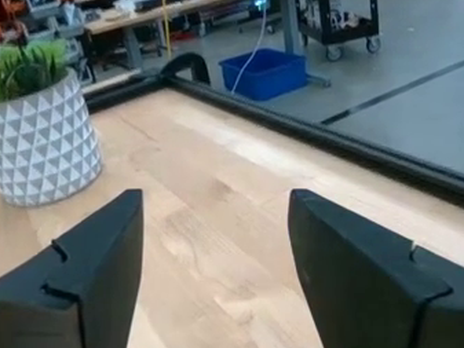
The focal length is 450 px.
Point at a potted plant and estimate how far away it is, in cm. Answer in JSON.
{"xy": [24, 106], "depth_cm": 45.1}
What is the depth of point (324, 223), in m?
0.09
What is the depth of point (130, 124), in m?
0.67
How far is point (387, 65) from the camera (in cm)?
290.0
